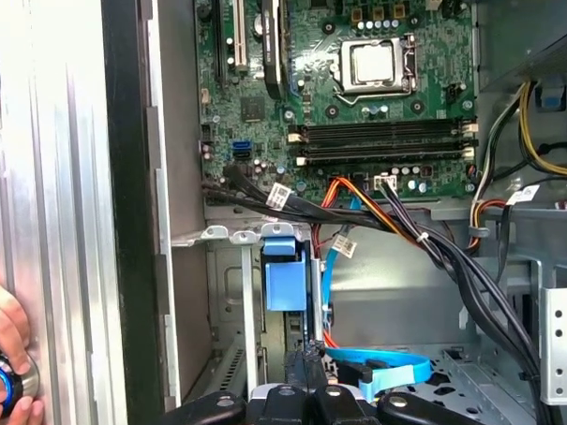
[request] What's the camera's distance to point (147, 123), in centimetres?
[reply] 18.9 centimetres.
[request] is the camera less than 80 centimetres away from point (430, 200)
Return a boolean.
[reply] True
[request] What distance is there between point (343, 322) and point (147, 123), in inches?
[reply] 10.2 inches.
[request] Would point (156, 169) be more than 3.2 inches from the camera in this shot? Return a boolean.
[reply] True
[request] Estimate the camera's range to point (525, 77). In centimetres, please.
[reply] 30.2 centimetres.
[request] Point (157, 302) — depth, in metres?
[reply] 0.191 metres.
